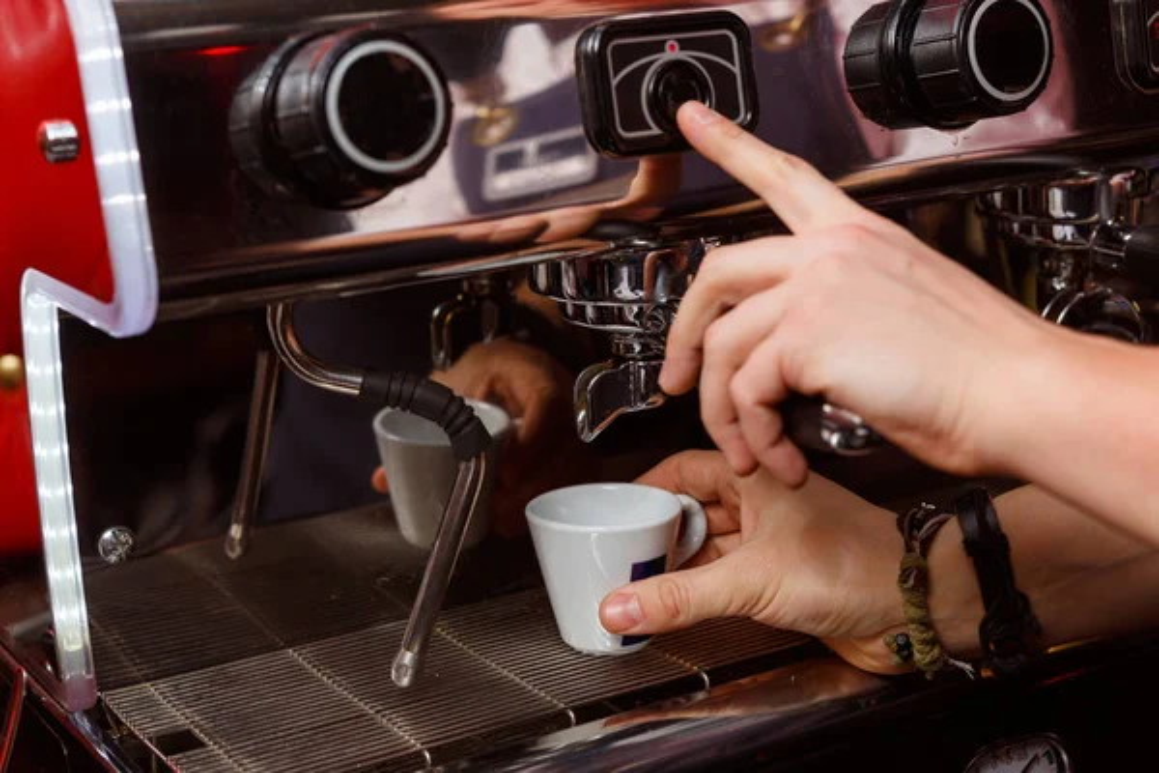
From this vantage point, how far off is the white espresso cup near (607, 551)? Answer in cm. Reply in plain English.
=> The white espresso cup near (607, 551) is at a depth of 91.4 cm.
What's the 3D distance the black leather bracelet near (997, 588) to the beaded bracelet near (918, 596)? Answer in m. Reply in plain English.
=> A string stretched from the black leather bracelet near (997, 588) to the beaded bracelet near (918, 596) would measure 0.032 m.
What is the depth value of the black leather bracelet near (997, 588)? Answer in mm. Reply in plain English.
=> The distance from the camera to the black leather bracelet near (997, 588) is 916 mm.
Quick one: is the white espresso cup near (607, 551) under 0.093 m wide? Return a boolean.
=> True
